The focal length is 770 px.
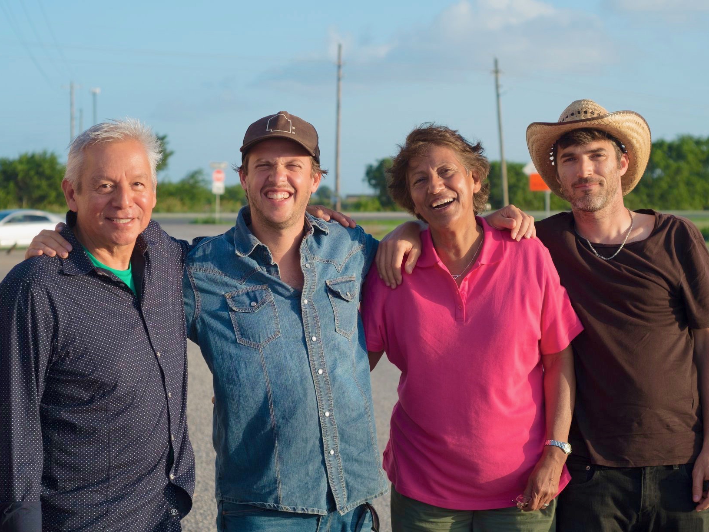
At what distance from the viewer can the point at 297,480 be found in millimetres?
3001

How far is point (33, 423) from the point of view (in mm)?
2510

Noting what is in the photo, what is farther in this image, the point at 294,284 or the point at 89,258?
the point at 294,284

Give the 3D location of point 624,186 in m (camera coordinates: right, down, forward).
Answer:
(1.35, -0.40, 3.87)

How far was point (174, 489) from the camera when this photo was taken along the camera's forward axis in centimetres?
285

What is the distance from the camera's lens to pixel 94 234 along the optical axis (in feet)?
9.38

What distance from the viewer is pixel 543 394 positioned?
3239mm

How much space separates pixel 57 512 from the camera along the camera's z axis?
103 inches

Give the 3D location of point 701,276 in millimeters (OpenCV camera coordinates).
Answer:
(1436, 42, 3187)

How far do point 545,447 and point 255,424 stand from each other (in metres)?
1.17

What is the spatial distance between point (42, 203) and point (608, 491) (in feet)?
194

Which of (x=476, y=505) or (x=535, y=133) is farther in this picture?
(x=535, y=133)

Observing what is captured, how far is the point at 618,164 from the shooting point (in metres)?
3.51

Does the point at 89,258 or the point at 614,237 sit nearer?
the point at 89,258

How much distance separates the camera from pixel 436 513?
10.3 ft

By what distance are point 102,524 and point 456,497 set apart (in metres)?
1.36

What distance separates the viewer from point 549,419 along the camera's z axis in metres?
3.16

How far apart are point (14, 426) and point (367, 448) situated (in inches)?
53.6

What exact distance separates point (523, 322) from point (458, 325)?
0.26 metres

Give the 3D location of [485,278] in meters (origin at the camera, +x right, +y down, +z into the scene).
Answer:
(0.55, 0.05, 3.19)

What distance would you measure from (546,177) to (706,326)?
3.80 ft
